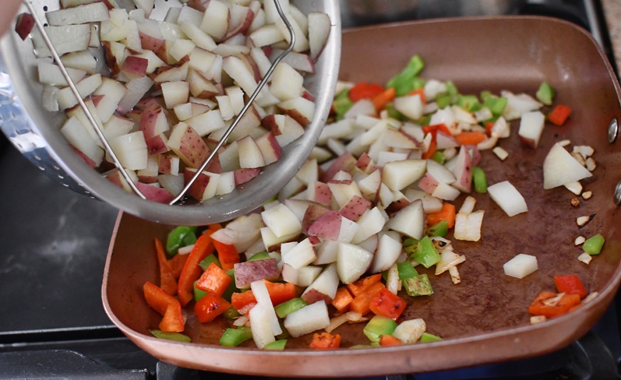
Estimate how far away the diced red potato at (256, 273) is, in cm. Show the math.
Edge pixels: (234, 278), (278, 267)
Physical span ≈ 2.3 cm
Apparent span = √((278 − 234)² + (278 − 267)²) = 45 px
Focal length ≈ 1480 px
Depth = focal length × physical span ÷ apparent span = 1480 × 2.3 ÷ 45 = 75.6 cm
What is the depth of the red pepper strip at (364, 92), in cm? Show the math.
Edge pixels: (348, 94), (384, 88)
Physical span ≈ 2.2 cm
Apparent span = √((384 − 348)² + (94 − 88)²) = 36 px
Depth = focal length × physical span ÷ apparent span = 1480 × 2.2 ÷ 36 = 90.4 cm
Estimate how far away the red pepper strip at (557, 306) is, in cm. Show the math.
Edge pixels: (531, 303), (577, 306)
Physical span ≈ 2.3 cm
Apparent span = √((577 − 531)² + (306 − 303)²) = 46 px
Depth = focal length × physical span ÷ apparent span = 1480 × 2.3 ÷ 46 = 74.0 cm
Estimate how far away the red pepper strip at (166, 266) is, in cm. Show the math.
Edge pixels: (160, 240), (166, 292)
Physical span ≈ 2.8 cm
Apparent span = √((166 − 160)² + (292 − 240)²) = 52 px
Depth = focal length × physical span ÷ apparent span = 1480 × 2.8 ÷ 52 = 79.7 cm
